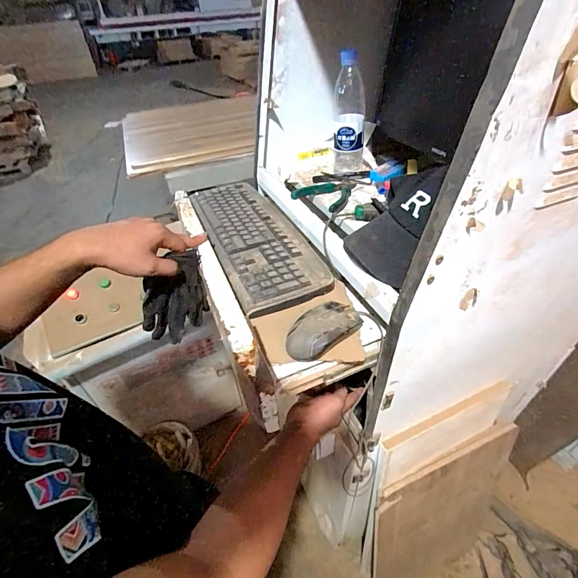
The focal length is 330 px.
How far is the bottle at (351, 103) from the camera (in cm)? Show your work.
Endpoints: (351, 48), (348, 172)
Real size ≈ 26.0 cm
Apparent size = √((351 − 348)² + (172 − 48)²) = 124 px
Distance = focal length × real size / apparent size = 330 × 26.0 / 124 = 69.2 cm
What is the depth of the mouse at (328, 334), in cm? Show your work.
Endpoints: (288, 354), (353, 307)
Real size ≈ 10.8 cm
Apparent size = √((353 − 288)² + (354 − 307)²) = 80 px
Distance = focal length × real size / apparent size = 330 × 10.8 / 80 = 44.6 cm
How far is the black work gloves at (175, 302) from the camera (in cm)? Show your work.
Endpoints: (175, 252), (175, 344)
Real size ≈ 15.1 cm
Apparent size = 344 − 252 = 92 px
Distance = focal length × real size / apparent size = 330 × 15.1 / 92 = 54.2 cm
